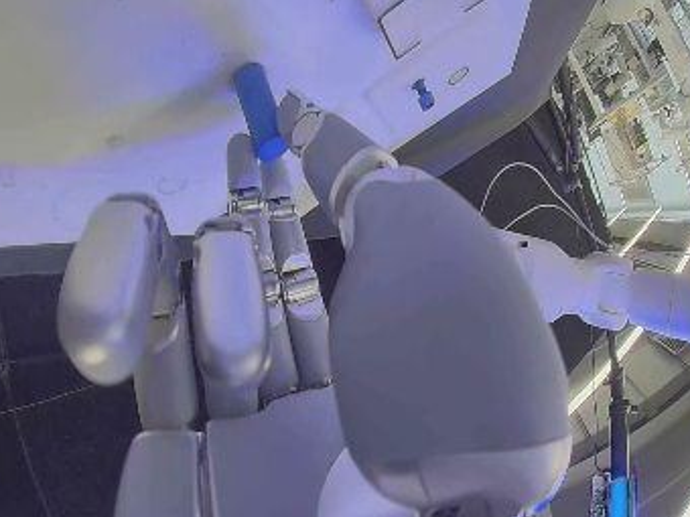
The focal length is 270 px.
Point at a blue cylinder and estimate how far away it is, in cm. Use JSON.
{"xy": [250, 82], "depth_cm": 12.5}
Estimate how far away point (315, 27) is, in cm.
13.4
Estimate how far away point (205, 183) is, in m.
0.21
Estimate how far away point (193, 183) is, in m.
0.21
